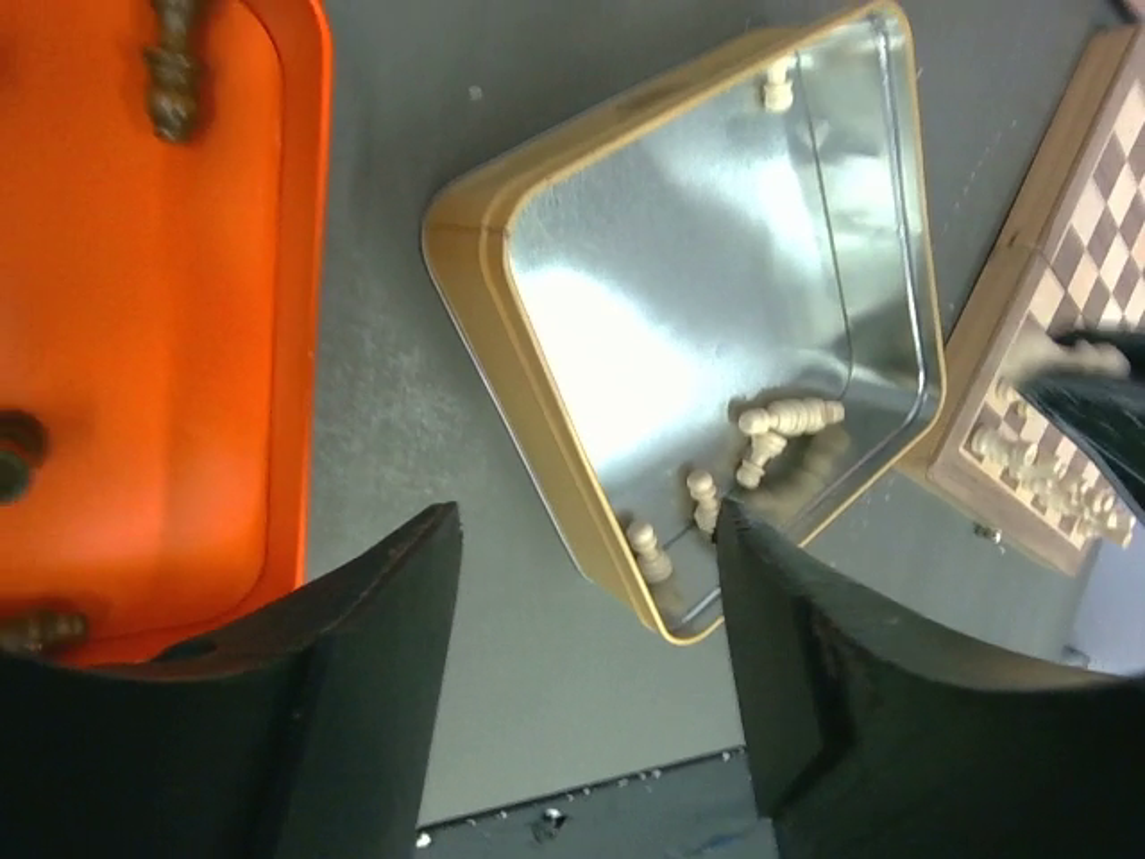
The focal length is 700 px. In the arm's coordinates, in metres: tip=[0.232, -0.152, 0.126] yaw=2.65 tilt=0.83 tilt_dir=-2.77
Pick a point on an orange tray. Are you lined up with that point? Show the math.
Orange tray: at (161, 260)
Going straight down, the gripper lands at: (399, 413)
Error right in the picture ≈ -0.065 m
Error up in the picture ≈ 0.053 m
Picture right, in the arm's axes = (cos(yaw), sin(yaw)) = (cos(2.65), sin(2.65)) = (-0.882, 0.472)
Picture up, in the arm's axes = (-sin(yaw), cos(yaw)) = (-0.472, -0.882)
Move = error right × picture right + error up × picture up = -0.065 × (-0.882, 0.472) + 0.053 × (-0.472, -0.882) = (0.032, -0.077) m
Goal = tip + move = (0.232, -0.152) + (0.032, -0.077) = (0.264, -0.229) m
Length of the move = √(0.032² + (-0.077)²) = 0.083 m
Lined up (within 0.02 m)? 0.083 ≥ 0.02, so no
